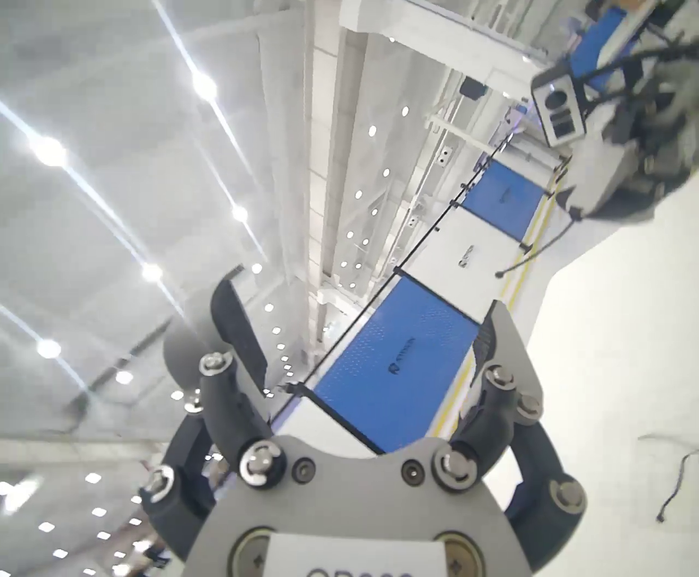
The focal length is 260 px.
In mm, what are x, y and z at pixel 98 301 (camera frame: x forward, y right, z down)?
(3437, -3553, 174)

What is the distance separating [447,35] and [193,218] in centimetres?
437.8

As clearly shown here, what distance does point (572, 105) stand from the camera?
208 millimetres

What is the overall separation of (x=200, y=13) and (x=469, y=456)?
4.692m

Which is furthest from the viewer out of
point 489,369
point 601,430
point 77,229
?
point 77,229

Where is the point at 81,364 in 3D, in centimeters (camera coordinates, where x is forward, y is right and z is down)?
(350.5, -393.7, 108.4)

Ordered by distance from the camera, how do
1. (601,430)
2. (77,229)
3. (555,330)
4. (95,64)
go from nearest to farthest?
(601,430)
(555,330)
(95,64)
(77,229)

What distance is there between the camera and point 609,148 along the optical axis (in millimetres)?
152

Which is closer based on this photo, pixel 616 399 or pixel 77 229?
pixel 616 399

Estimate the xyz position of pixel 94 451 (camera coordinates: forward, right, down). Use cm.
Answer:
(375.3, -407.8, 254.4)

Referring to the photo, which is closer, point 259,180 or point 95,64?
point 95,64

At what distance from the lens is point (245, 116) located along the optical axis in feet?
12.638

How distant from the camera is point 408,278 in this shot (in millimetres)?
2539

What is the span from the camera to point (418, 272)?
8.657 ft

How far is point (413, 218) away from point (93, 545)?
328.23 inches

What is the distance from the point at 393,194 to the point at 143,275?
5190 mm

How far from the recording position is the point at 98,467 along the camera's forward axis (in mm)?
3824

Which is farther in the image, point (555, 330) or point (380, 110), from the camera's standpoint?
point (380, 110)

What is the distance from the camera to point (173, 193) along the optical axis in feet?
11.958

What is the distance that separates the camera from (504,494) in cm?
36.9

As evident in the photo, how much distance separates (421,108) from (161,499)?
6037 millimetres

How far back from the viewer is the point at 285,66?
3873 mm

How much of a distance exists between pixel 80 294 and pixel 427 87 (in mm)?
6341
